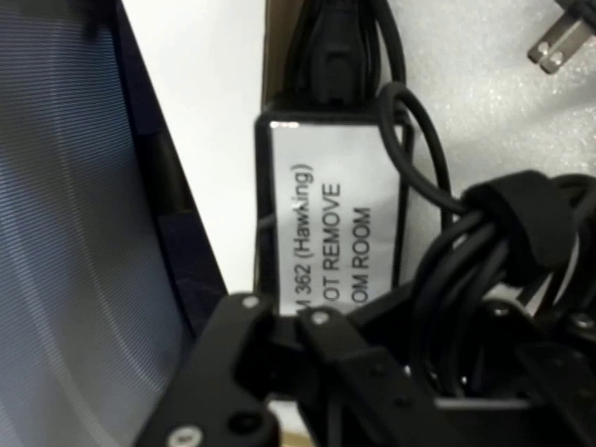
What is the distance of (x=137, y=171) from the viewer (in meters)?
0.539

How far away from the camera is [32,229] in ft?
1.275

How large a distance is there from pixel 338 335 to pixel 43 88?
1.236ft

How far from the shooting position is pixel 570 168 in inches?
7.72

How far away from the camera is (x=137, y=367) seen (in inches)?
18.46

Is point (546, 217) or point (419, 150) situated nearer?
point (546, 217)

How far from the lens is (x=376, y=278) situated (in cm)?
16.2

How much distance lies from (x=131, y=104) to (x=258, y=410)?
0.491 meters

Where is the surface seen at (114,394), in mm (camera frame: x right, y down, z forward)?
(-151, 141, 436)

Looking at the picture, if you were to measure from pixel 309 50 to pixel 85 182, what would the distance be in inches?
13.24

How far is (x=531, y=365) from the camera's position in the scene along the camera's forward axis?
3.70 inches

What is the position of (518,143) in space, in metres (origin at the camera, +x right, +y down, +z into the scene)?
(0.087, -0.032, 0.199)

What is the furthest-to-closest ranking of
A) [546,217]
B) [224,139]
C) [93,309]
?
[93,309]
[224,139]
[546,217]

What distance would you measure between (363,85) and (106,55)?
0.391 meters

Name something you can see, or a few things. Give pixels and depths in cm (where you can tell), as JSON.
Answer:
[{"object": "coiled black cable", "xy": [444, 264]}, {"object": "labelled power brick", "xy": [339, 208], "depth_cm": 15.5}, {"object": "plug", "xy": [573, 24], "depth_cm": 15.9}]

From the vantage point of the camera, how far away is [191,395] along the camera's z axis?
3.81 inches

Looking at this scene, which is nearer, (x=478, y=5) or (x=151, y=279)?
(x=478, y=5)

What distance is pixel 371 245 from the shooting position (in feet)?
0.519
